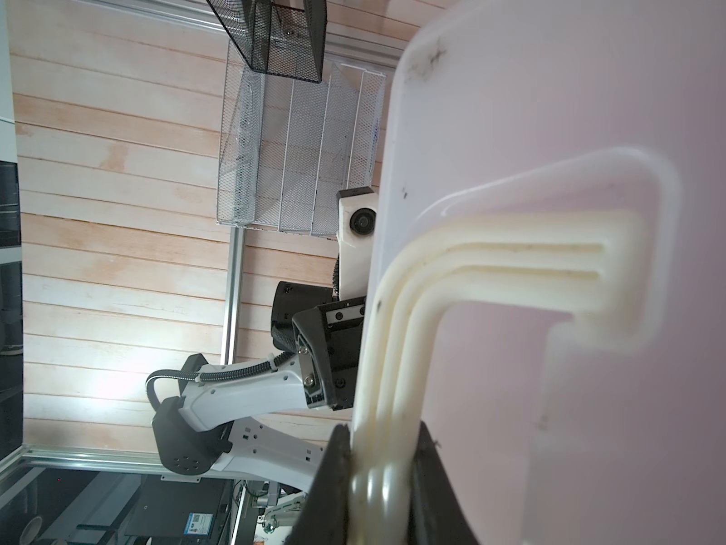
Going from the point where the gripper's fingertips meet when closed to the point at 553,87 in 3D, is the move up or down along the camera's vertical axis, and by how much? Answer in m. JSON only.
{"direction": "up", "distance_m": 0.084}

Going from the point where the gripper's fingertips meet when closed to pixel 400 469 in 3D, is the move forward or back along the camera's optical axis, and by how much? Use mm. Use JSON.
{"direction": "back", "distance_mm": 18}

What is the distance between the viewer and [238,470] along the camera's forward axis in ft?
1.433

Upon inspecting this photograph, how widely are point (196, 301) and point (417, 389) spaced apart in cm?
82.4

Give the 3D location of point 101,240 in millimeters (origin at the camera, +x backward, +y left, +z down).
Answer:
(-739, 620, -71)

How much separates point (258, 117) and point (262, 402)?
1.826 ft

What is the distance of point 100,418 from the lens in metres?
0.810

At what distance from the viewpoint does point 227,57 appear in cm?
64.4

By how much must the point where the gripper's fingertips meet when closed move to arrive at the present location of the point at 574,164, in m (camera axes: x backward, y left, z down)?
(0.038, -0.039, -0.068)

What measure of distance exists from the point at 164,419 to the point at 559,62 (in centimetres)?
46.2

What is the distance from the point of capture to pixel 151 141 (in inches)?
27.97

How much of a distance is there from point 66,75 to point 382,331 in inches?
38.27

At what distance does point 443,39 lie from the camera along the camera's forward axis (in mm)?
70

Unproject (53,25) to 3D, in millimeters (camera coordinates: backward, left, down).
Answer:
(-651, 651, -491)

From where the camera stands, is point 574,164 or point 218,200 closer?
point 574,164

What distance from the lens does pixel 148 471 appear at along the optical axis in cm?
82.9

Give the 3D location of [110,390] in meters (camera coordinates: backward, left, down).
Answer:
(-0.800, 0.644, 0.283)

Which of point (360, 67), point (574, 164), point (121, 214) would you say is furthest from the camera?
point (121, 214)

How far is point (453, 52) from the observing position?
69 mm

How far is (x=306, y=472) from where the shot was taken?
46.1 cm

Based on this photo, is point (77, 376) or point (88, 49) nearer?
point (88, 49)

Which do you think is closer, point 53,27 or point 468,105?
point 468,105

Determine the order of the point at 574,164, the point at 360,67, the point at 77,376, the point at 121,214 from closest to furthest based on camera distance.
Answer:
the point at 574,164
the point at 360,67
the point at 121,214
the point at 77,376

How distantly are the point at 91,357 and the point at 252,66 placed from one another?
30.07 inches

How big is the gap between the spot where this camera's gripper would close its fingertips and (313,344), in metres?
0.110

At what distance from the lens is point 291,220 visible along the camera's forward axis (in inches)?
27.99

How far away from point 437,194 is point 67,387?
1086mm
